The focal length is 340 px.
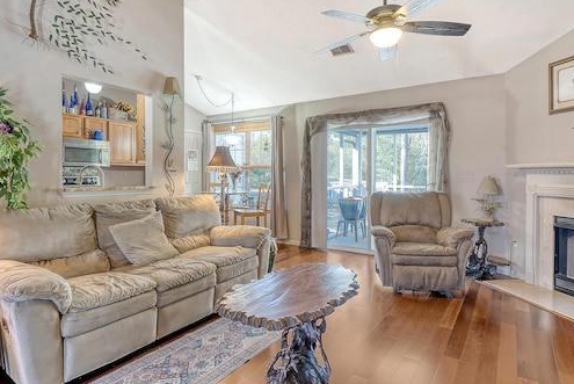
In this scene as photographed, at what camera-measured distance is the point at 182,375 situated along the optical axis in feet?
6.96

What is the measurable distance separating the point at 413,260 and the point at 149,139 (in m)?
3.05

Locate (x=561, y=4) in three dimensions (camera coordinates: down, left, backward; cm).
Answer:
(-167, -243, -299)

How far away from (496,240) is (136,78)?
458 centimetres

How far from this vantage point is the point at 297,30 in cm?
381

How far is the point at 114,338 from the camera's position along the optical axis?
85.1 inches

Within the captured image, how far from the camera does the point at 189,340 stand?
2566mm

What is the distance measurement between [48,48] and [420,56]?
3.81 meters

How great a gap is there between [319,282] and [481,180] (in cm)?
311

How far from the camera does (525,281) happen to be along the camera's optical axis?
3.89 meters

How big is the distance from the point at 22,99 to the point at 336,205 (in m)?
4.25

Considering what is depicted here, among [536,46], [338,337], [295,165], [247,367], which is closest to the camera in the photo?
[247,367]

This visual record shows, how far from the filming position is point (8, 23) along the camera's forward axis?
2504 millimetres

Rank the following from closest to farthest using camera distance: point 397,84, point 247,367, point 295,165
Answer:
point 247,367 < point 397,84 < point 295,165

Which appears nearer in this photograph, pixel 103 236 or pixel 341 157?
pixel 103 236

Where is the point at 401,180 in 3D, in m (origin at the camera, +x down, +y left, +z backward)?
(-0.18, -1.68, -5.00)

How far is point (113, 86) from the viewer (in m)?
3.26

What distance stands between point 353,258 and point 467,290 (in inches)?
66.2

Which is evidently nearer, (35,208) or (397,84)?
(35,208)

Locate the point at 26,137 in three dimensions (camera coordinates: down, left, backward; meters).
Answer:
(-0.40, 1.90, -2.41)

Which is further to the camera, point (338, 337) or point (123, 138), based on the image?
point (123, 138)

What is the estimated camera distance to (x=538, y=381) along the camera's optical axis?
2100mm

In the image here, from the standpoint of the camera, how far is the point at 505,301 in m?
3.39
